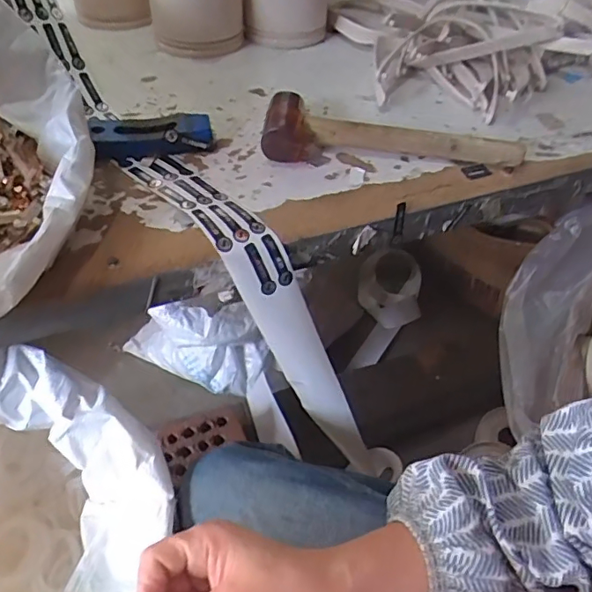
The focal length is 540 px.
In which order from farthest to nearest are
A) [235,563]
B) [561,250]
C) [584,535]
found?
[561,250]
[584,535]
[235,563]

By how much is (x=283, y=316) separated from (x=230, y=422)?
458mm

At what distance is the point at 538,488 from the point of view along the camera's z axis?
0.35 metres

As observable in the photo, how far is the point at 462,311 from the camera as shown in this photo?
57.32 inches

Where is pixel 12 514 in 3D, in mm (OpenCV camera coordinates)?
(-293, 226, 555)

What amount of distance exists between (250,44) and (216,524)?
2.442 ft

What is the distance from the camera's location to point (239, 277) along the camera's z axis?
51.0 centimetres

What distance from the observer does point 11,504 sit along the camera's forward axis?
1.835 feet

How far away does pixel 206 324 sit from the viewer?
1.03 metres

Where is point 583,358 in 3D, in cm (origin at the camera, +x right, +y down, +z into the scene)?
(45.9, 9.9, 85.7)

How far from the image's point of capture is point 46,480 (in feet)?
1.91

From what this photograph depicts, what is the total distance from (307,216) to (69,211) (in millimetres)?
222

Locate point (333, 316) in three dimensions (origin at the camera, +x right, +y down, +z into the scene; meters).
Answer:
(0.100, 0.055, 1.439)

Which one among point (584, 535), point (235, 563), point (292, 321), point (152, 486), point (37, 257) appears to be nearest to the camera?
point (235, 563)

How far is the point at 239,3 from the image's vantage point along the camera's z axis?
2.573 ft

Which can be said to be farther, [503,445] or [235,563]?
[503,445]

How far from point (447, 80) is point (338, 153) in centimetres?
27.0

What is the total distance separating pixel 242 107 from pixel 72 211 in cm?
32.4

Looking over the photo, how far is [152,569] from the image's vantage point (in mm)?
290

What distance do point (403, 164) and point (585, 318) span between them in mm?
422

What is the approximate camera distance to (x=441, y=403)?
104.8 centimetres

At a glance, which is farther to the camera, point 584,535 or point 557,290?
point 557,290

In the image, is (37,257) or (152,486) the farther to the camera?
(152,486)
